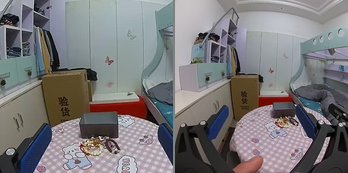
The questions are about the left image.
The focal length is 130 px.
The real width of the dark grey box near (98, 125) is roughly 14.2 cm.
